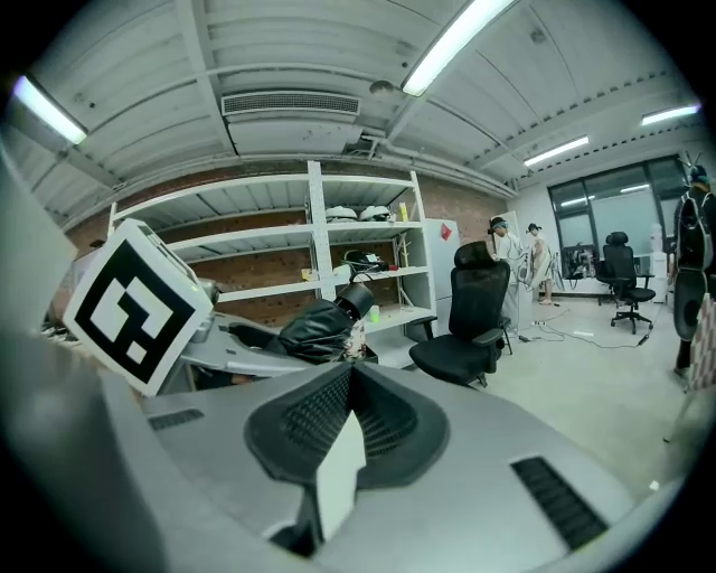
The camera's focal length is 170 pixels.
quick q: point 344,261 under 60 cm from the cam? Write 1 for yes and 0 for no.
0
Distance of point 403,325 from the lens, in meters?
Around 2.046 m.
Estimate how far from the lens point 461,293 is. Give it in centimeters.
Around 119.4 cm.
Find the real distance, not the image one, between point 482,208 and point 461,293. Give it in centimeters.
Around 292.0 cm.
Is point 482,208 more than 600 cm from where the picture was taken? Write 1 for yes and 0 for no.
0
